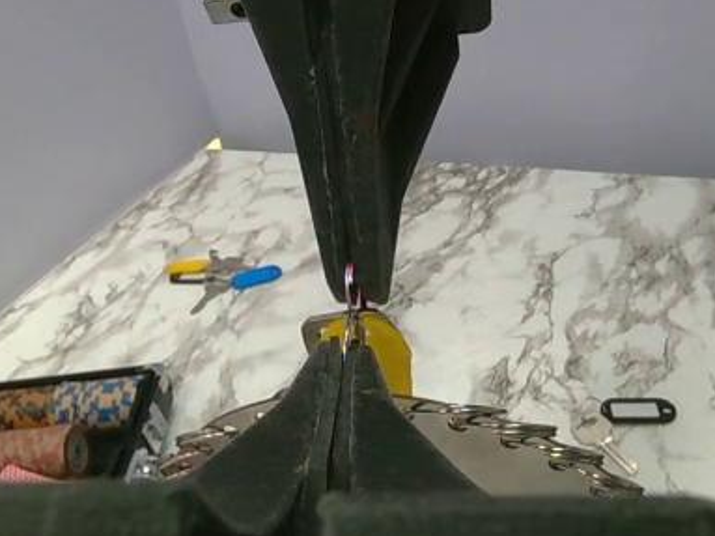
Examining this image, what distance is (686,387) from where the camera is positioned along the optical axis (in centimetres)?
49.3

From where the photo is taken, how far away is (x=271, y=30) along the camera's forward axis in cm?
14.6

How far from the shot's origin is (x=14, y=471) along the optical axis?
48.8 cm

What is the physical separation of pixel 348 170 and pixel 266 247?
596mm

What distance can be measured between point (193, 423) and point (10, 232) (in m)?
0.334

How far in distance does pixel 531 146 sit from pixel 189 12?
455 millimetres

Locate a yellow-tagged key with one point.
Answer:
[387,352]

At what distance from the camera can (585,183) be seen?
29.02 inches

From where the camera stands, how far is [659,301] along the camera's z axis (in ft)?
1.873

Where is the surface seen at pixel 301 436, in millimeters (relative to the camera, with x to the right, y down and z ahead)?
(-7, 22, 96)

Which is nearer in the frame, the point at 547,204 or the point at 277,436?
the point at 277,436

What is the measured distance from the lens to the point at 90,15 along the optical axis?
801 millimetres

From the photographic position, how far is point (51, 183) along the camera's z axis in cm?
78.2

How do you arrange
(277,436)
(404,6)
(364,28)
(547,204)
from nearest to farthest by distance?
(277,436) < (364,28) < (404,6) < (547,204)

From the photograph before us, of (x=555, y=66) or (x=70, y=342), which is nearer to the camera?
(x=70, y=342)

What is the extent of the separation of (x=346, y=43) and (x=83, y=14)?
2.453 ft

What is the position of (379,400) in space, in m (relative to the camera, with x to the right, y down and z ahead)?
(0.003, 0.020, 0.112)

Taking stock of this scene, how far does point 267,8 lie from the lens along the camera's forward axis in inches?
5.69
